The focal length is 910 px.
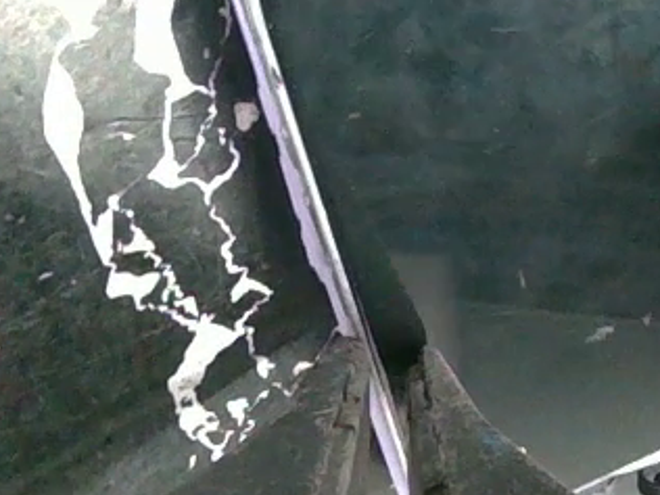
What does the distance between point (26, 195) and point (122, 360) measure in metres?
0.032

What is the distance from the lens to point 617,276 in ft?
0.491

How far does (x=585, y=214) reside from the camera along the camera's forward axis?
13.8cm

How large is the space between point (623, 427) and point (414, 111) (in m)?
0.094

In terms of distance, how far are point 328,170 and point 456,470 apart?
0.160ft

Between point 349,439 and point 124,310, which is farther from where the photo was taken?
point 124,310

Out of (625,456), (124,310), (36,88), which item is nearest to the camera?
(36,88)

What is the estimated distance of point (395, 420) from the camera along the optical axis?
15.5 cm

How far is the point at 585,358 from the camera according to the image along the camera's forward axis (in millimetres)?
162

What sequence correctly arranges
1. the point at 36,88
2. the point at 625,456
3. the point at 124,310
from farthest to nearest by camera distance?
the point at 625,456, the point at 124,310, the point at 36,88

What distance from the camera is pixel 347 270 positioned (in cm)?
13.5

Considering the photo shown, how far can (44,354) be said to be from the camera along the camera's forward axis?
12.4 centimetres

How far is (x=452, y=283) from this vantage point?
0.465 feet

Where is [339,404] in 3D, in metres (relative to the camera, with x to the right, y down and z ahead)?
(0.001, 0.019, 0.111)

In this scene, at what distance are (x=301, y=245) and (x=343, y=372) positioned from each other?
30 millimetres

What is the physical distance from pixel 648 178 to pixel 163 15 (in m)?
0.076

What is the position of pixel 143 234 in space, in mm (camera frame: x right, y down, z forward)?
(-25, -2, 126)

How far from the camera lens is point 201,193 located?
12.9cm

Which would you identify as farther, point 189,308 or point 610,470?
point 610,470

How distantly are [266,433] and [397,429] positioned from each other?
58 millimetres

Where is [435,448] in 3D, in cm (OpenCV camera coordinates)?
(1.2, 2.2, 9.7)

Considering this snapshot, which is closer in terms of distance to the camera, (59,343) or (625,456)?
(59,343)

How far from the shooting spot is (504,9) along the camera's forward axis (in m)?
0.113
